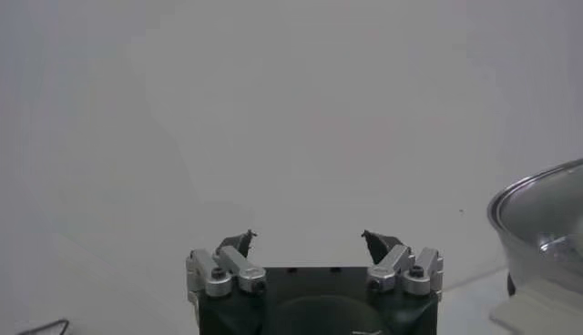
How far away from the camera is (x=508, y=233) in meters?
0.233

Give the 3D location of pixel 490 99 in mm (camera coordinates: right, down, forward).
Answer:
(347, -121, 522)

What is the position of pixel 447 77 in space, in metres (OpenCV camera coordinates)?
(0.266, -0.156, 0.513)

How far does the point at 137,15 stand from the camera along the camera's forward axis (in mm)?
462

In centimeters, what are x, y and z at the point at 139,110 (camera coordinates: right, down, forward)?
(-24.5, -9.3, 47.7)

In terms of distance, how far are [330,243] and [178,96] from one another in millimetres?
353

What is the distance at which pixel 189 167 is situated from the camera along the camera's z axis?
1.617 ft

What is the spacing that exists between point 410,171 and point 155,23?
1.591ft

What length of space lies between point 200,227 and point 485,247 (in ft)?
1.680

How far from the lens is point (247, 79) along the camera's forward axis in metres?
0.486

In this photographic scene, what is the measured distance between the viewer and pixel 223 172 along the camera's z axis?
0.498 metres

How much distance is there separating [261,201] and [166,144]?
0.597 ft

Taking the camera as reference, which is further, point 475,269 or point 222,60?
point 475,269

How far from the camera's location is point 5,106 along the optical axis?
45.9cm

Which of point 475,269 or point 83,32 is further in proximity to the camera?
point 475,269

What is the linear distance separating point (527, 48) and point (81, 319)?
2.954ft

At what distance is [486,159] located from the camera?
1.743ft

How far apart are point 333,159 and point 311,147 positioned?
4.4 centimetres

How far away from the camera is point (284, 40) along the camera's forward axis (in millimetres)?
485

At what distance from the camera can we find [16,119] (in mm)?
463
